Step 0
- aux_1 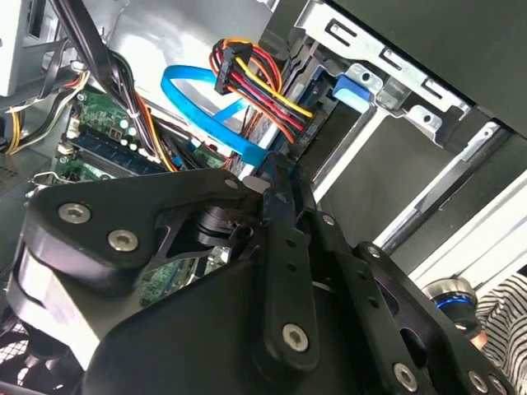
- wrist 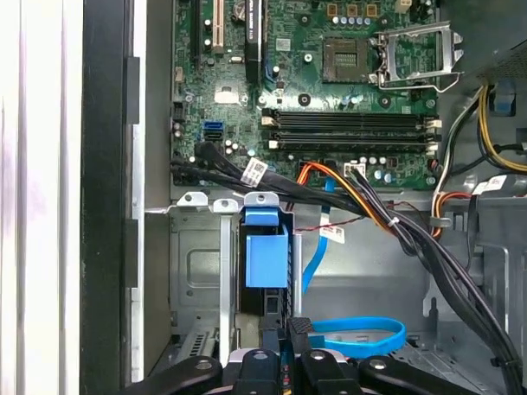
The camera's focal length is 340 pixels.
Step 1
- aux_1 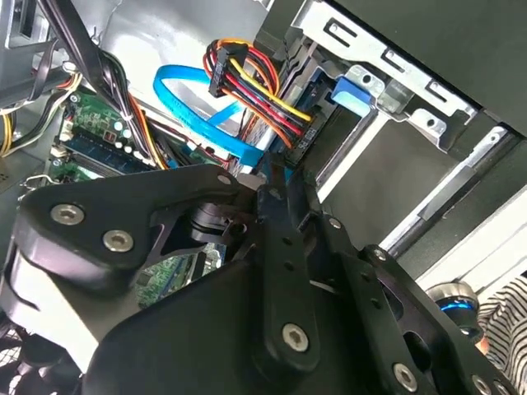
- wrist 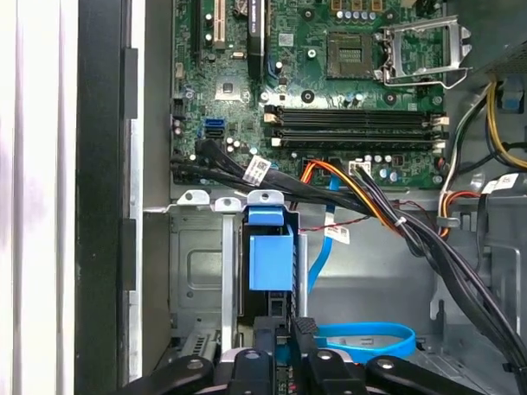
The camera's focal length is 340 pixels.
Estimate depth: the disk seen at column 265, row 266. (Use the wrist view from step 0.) Around 0.171 metres.
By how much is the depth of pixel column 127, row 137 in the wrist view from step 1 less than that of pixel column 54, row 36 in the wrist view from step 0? 0.178 metres.
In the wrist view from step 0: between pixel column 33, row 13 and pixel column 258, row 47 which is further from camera Pixel column 33, row 13.
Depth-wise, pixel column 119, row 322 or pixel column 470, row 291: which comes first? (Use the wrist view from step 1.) Pixel column 119, row 322.
